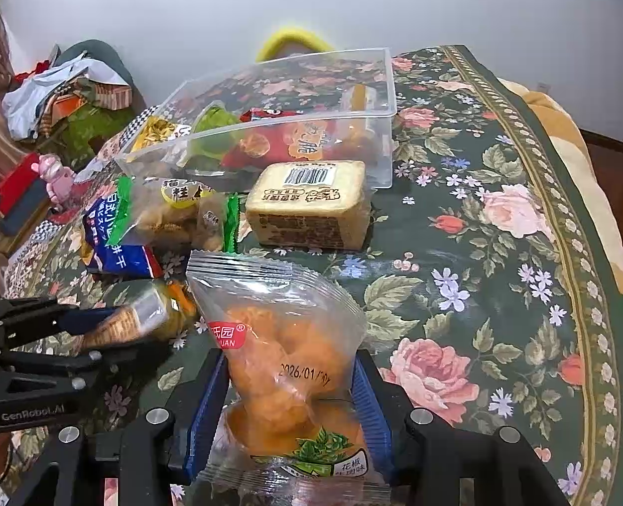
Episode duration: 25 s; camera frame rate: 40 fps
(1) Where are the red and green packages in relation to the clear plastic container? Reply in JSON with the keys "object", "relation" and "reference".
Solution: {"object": "red and green packages", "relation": "in", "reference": "clear plastic container"}
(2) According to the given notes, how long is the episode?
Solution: 25 s
(3) Tell me if the point at (390, 341) is beyond 7.1 cm from the camera. (yes/no)
Solution: yes
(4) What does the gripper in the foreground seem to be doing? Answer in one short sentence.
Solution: It is gripping a clear packet with round orange food inside.
(5) How far off is the spot at pixel (296, 140) from whoever took this picture in centimeters? No need to be exact. Digits only.
Solution: 21
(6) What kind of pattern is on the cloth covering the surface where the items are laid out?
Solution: Flowers and leaves
(7) Tell me the depth offset from the floral tablecloth at pixel (520, 272) to the point at (273, 188). I need it in centimeters. No need to be exact. Digits only.
Solution: 4
